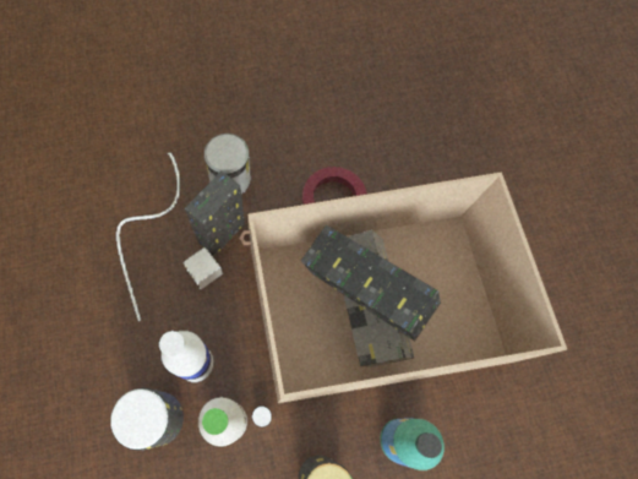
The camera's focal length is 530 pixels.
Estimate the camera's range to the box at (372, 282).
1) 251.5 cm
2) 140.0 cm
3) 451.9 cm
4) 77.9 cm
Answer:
4)
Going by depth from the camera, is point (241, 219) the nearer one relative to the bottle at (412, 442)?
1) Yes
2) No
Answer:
2)
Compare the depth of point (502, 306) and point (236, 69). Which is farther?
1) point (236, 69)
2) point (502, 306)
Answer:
1)
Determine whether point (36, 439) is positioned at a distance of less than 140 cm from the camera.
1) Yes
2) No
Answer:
1)
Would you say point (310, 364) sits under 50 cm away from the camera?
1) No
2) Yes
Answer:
1)
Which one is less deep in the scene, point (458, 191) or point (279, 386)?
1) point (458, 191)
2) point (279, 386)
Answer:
2)
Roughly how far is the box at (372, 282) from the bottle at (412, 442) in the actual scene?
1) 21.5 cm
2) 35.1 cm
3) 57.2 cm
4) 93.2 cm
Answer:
1)
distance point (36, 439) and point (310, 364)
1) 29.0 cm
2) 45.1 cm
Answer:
2)
